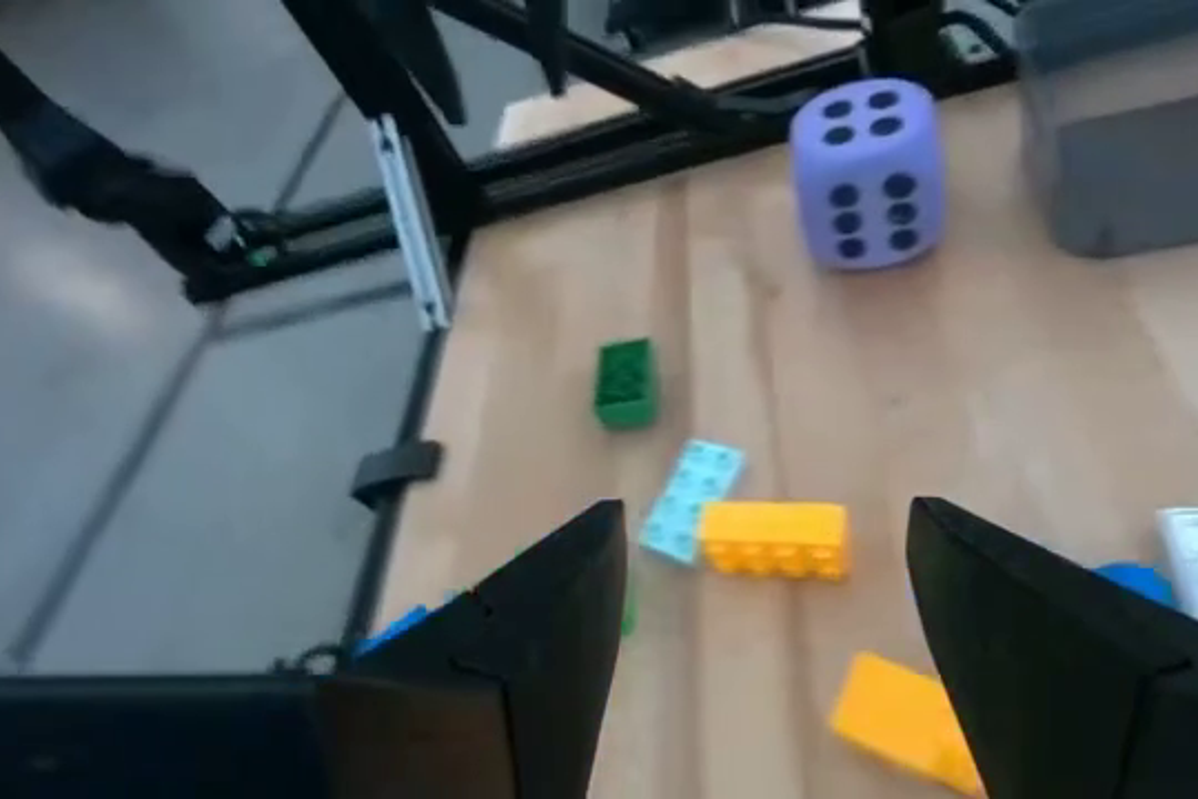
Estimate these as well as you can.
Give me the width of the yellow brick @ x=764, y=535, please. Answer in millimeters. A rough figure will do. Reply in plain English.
I'd say 33 mm.
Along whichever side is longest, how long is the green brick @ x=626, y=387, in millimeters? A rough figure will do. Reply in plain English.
It's about 54 mm long.
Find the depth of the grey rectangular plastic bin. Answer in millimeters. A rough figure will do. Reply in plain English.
Maybe 408 mm.
